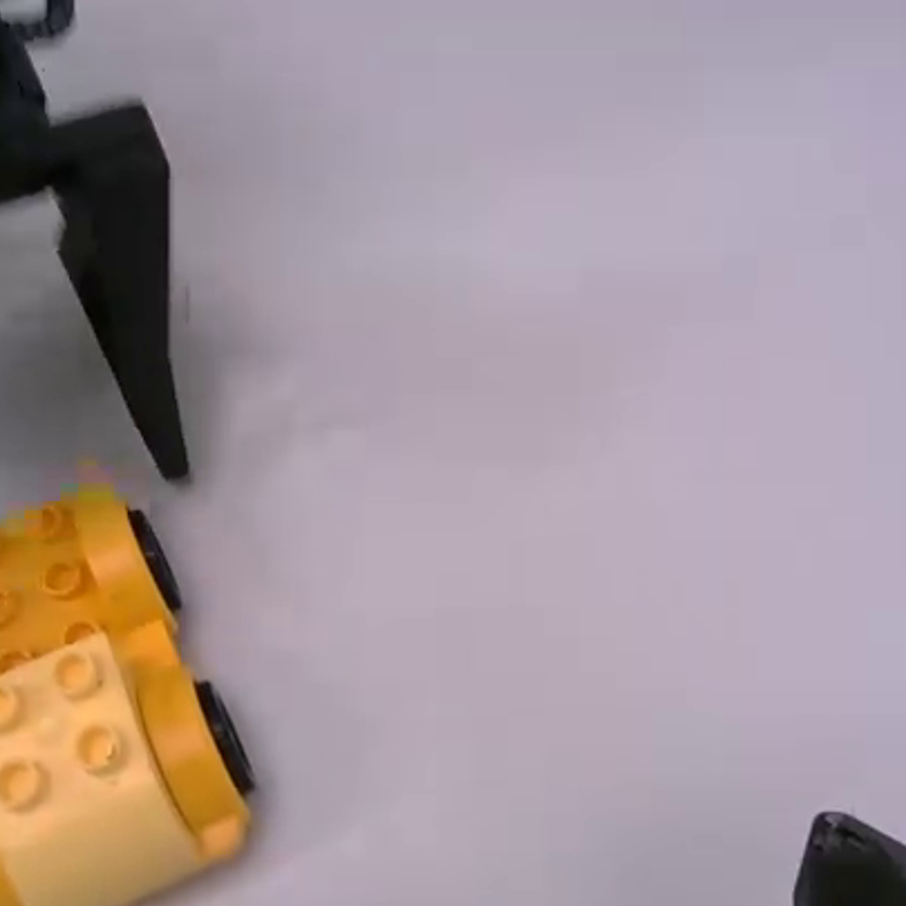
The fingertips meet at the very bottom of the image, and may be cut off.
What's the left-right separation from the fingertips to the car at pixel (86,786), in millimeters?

54mm to the left.

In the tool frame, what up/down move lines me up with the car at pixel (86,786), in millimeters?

40mm down.

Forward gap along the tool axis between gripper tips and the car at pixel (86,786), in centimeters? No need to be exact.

6cm.

